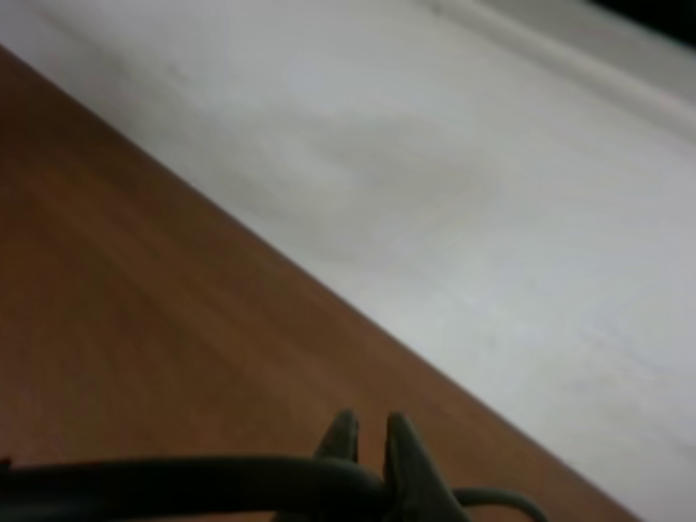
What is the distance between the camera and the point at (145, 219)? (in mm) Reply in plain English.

The estimated depth of the point at (145, 219) from the camera is 635 millimeters.

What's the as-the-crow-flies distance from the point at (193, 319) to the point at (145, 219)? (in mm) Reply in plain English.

In the real scene, the point at (193, 319) and the point at (145, 219) are separated by 172 millimeters, point to point.

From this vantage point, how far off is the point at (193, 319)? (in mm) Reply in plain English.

From where the picture was taken, the point at (193, 319) is about 552 millimeters away.

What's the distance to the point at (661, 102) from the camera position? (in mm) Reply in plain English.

The distance between the lens and the point at (661, 102) is 272 millimeters.

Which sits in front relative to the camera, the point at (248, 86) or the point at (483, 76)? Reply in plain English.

Of the point at (248, 86) and the point at (483, 76), the one in front from the camera's view is the point at (483, 76).

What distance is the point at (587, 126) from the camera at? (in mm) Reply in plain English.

From the lens, the point at (587, 126) is about 294 millimeters away.

